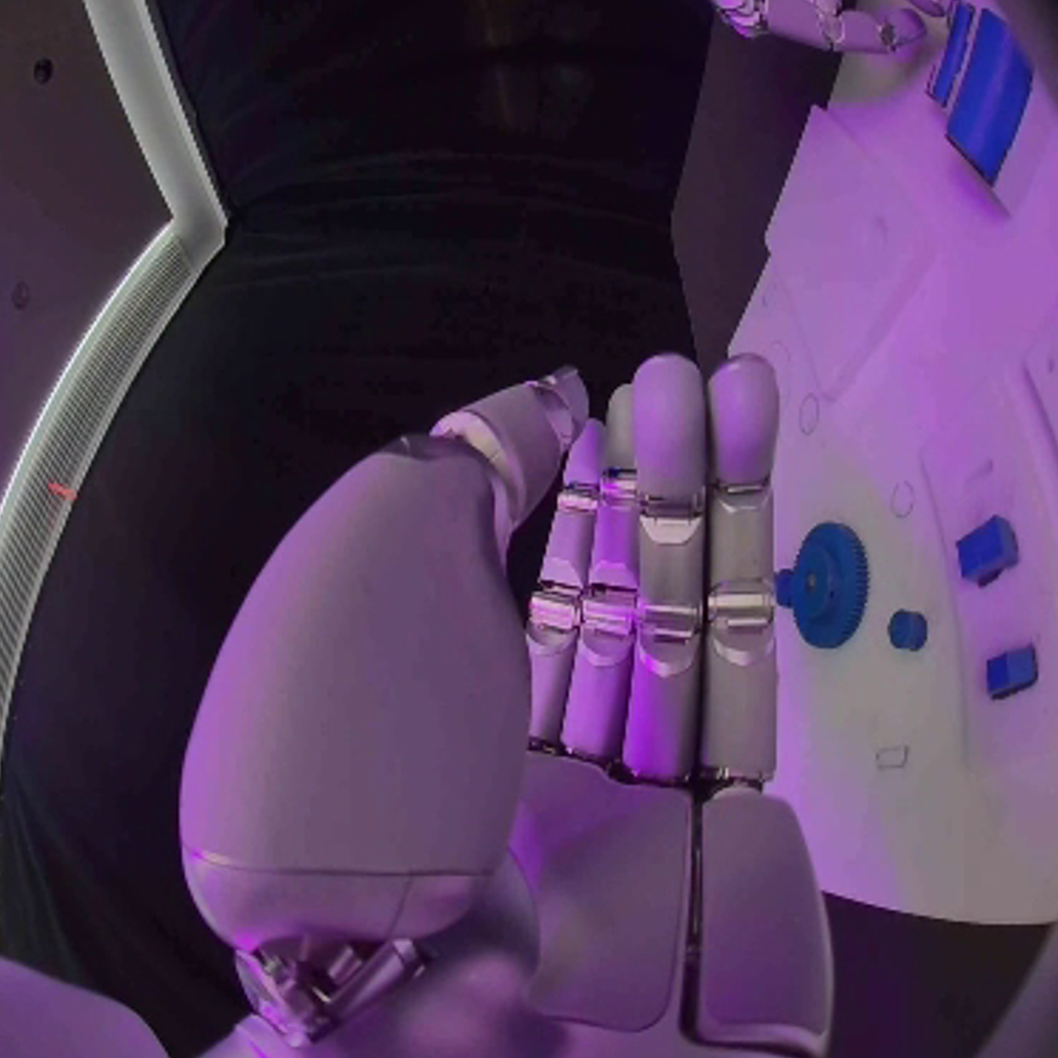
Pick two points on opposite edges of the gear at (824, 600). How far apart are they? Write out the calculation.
True size ≈ 5.8 cm
Endpoints: (824, 524), (824, 647)
Apparent size = 647 − 524 = 123 px
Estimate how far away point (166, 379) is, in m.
0.992
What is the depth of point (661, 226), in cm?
93.2
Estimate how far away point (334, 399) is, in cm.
88.0
